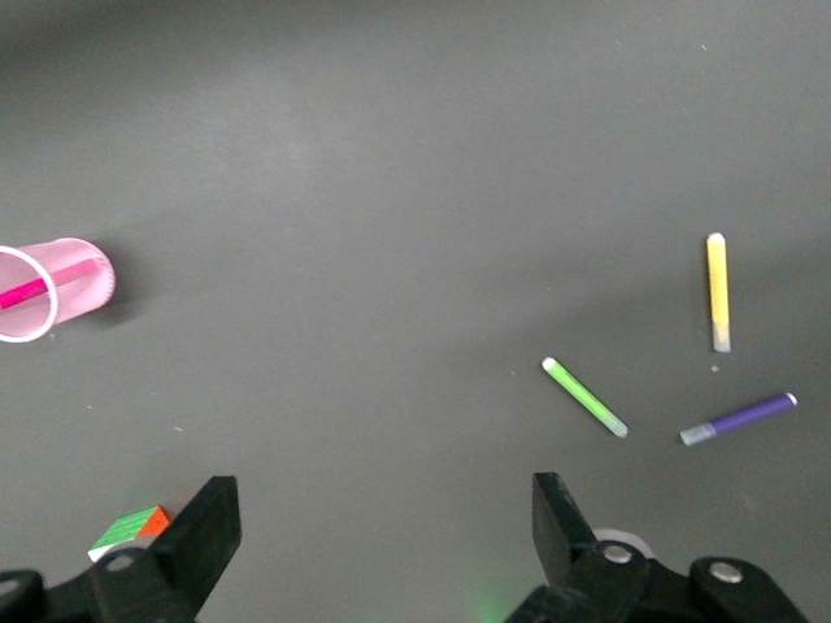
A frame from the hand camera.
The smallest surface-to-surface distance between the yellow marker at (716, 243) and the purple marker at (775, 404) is 7.4 cm.
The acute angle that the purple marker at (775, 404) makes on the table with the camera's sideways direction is 25°.
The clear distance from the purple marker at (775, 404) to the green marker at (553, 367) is 6.8 cm.
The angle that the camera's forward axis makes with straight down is 15°.
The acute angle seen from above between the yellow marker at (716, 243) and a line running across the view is 76°.
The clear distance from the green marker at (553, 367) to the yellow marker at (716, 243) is 13.1 cm.
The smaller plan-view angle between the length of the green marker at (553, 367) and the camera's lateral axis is 43°.
